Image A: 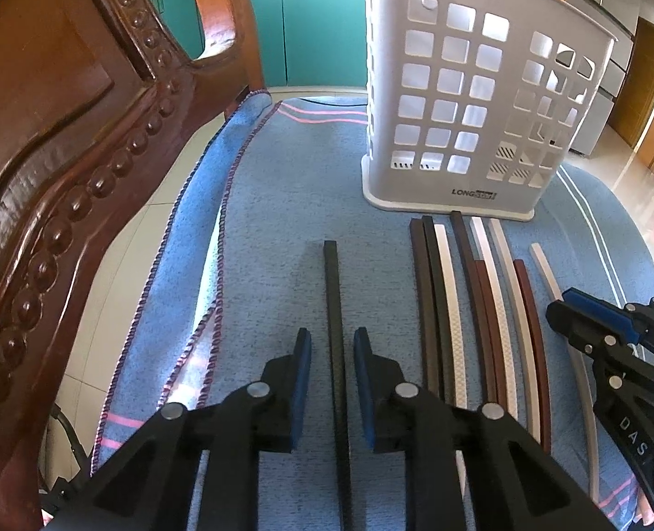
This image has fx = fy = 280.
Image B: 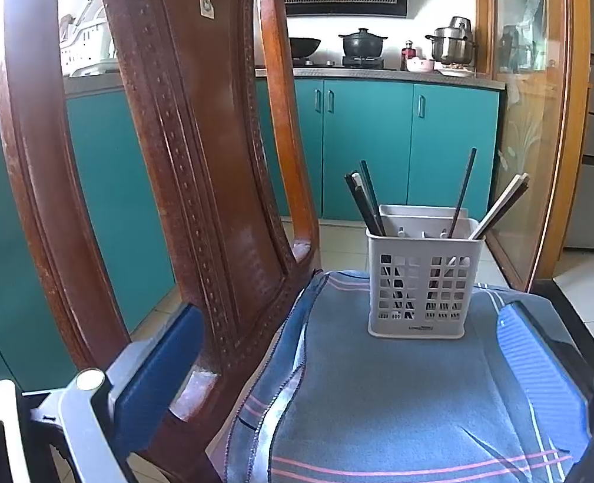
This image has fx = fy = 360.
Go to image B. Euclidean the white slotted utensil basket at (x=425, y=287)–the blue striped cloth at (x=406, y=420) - 16.0cm
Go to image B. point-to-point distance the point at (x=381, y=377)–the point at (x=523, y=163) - 121.9cm
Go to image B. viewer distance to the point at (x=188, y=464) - 22.7cm
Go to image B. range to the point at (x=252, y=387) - 37.9cm
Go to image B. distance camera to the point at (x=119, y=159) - 85.5cm
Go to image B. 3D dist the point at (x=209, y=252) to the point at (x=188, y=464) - 16.8cm
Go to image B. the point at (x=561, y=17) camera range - 74.0cm
